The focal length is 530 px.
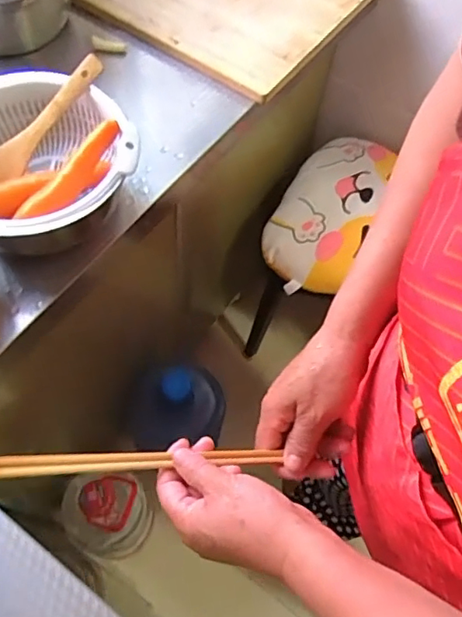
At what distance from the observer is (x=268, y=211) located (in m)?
1.230

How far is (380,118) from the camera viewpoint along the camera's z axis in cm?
109.9

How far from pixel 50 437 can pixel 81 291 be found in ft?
1.827

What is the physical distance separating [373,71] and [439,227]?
88.0 centimetres

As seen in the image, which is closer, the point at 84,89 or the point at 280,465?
the point at 280,465

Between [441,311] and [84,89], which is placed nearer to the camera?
[441,311]

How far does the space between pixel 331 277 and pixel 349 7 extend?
42.1 centimetres

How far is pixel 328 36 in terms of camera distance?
0.799 metres

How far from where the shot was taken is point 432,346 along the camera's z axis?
0.248 meters

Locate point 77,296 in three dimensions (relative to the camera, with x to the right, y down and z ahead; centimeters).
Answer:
(-17.6, -1.3, 59.4)

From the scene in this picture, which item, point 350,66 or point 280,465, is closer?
point 280,465

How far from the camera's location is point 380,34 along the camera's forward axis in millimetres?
960

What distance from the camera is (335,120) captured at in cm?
108.4

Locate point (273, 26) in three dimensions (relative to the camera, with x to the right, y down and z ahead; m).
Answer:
(0.060, -0.409, 0.790)

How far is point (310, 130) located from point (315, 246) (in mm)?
292

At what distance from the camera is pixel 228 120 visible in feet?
2.383

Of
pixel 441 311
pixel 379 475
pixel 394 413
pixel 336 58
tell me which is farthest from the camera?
pixel 336 58

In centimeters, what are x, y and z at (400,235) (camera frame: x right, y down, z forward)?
(12.3, -5.2, 39.6)

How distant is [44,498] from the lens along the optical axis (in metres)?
1.093

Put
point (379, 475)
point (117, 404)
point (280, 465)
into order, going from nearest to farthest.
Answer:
point (379, 475), point (280, 465), point (117, 404)

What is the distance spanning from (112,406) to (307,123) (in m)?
0.690

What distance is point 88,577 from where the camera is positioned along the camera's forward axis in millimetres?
1039

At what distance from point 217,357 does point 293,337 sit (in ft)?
0.719
